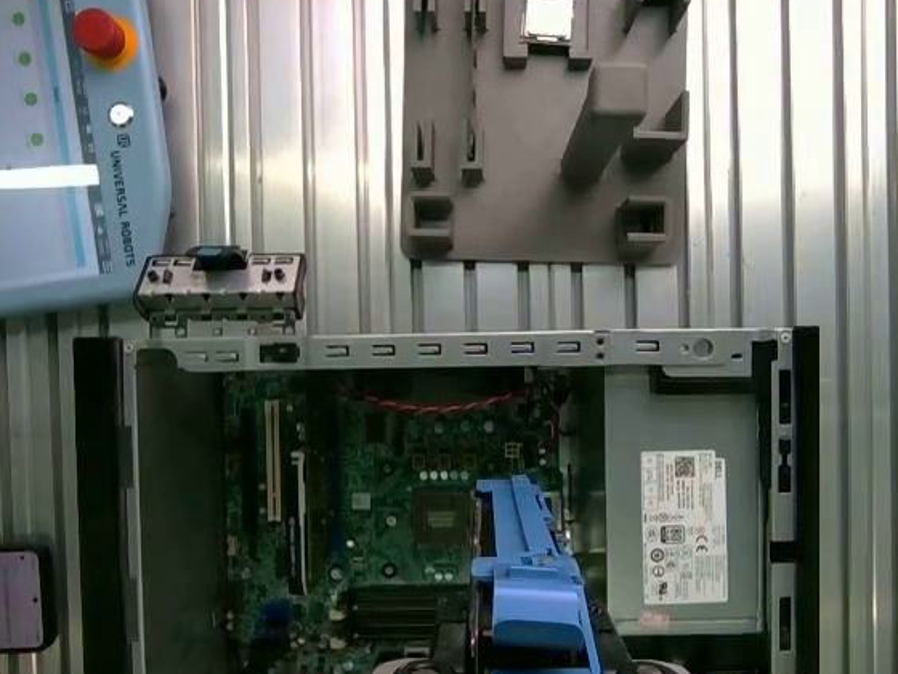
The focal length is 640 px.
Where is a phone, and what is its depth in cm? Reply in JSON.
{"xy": [13, 580], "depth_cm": 46.5}
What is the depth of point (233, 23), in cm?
46.9
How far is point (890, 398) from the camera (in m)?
0.472
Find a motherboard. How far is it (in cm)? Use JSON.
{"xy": [351, 472], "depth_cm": 45.9}
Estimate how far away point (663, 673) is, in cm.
11.4
